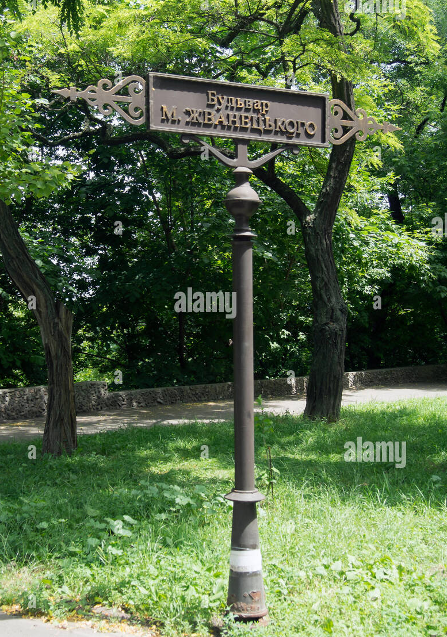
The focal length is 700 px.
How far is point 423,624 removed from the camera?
4534 millimetres

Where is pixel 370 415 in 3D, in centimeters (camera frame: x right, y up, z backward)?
(287, -190, -1374)

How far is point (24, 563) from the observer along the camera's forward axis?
5708 mm

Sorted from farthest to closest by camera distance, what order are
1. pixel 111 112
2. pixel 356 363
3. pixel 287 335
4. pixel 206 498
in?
pixel 356 363 > pixel 287 335 > pixel 206 498 > pixel 111 112

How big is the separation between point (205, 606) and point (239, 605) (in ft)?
0.97

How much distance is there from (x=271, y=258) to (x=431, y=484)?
842 centimetres

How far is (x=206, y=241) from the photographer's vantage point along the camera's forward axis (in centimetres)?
1589

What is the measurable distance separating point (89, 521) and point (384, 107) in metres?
18.3

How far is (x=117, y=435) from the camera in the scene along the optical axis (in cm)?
1214

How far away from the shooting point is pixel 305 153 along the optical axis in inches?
582

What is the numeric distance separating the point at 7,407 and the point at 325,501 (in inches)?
365

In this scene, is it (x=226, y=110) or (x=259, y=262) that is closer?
(x=226, y=110)

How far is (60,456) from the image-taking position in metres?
10.1

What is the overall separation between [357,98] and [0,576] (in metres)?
9.84

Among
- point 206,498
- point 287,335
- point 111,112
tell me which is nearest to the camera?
point 111,112

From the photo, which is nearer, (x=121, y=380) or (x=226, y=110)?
(x=226, y=110)

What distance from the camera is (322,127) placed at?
5311 millimetres

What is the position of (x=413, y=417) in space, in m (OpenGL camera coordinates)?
(3.54, -1.85, -13.07)

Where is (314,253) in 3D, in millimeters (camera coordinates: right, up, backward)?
(1763, 1247, -13541)

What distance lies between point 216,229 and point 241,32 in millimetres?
4175

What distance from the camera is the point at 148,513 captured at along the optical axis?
273 inches

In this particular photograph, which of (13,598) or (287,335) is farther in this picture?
(287,335)

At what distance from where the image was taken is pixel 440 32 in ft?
88.6
